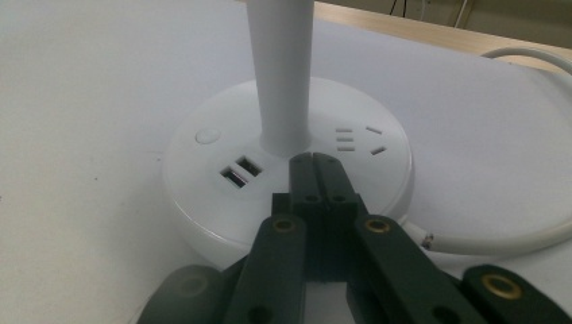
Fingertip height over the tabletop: 3.7 cm.
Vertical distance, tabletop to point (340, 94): 3.0 cm.
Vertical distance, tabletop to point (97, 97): 0.0 cm.
